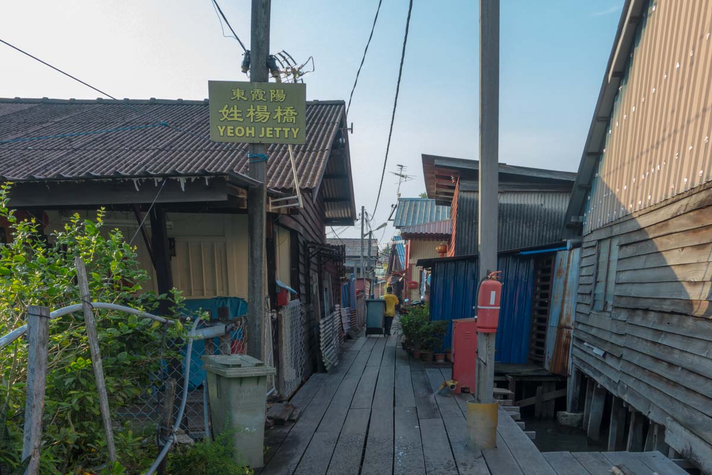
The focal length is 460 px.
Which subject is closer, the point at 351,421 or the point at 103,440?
the point at 103,440

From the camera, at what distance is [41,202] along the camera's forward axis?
5.74m

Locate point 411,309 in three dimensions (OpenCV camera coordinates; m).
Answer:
(1.54, 1.98, 12.88)

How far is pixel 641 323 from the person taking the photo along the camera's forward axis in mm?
6160

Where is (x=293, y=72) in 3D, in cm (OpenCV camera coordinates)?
(-79, -209, 589)

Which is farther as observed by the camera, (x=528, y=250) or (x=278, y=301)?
(x=528, y=250)

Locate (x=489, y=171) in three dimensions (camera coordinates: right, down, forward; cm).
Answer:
(141, -69, 490)

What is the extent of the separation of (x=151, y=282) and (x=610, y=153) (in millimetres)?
8104

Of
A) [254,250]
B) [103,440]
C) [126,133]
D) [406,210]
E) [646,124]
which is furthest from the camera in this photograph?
[406,210]

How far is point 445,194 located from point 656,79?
10.2 metres

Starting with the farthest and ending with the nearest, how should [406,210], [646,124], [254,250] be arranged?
[406,210], [646,124], [254,250]

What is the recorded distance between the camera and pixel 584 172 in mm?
9273

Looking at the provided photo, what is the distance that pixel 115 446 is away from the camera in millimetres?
2814

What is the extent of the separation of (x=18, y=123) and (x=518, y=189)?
1239 cm

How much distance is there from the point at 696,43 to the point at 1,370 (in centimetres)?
705

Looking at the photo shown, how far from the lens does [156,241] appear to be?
606 centimetres

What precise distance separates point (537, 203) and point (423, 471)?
9.91 meters

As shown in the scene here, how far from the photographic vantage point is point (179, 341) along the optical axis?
462 cm

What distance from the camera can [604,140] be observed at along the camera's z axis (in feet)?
28.7

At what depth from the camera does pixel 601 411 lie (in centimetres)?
792

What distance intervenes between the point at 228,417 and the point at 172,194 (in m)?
2.78

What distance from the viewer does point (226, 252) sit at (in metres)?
7.05
